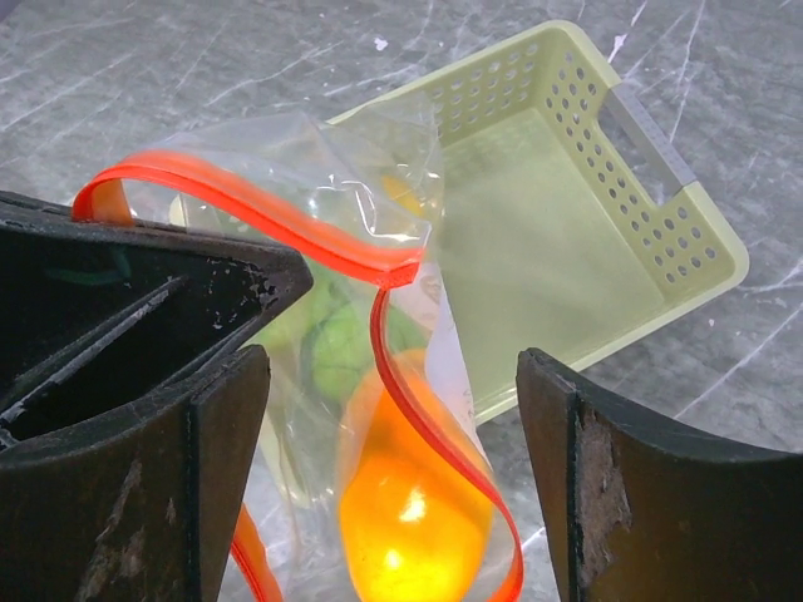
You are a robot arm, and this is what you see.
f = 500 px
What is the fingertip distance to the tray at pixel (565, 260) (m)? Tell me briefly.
0.254m.

